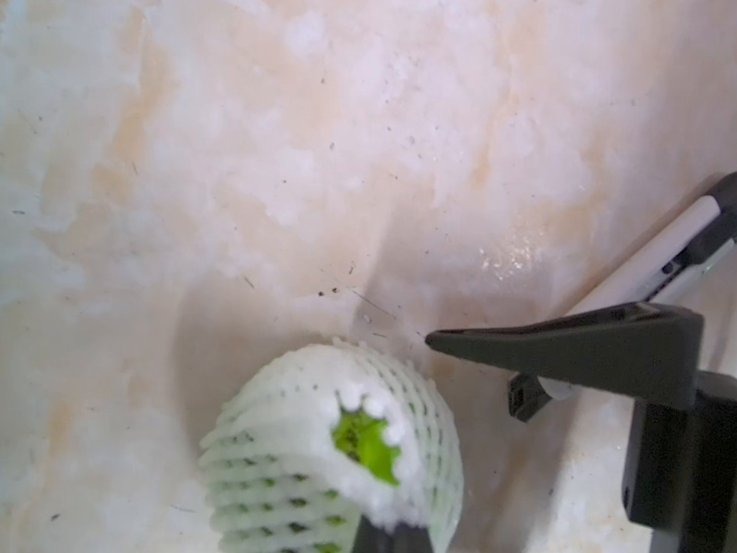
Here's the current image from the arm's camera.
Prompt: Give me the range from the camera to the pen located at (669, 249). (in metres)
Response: It's about 0.195 metres away.

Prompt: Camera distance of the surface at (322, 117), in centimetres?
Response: I'd say 17.0 centimetres.

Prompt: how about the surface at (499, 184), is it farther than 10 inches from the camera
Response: No.

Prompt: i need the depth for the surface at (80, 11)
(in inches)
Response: Close to 6.0 inches.

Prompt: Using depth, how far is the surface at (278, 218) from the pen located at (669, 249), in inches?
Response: About 6.9 inches.

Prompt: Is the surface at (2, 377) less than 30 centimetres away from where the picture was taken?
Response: Yes.

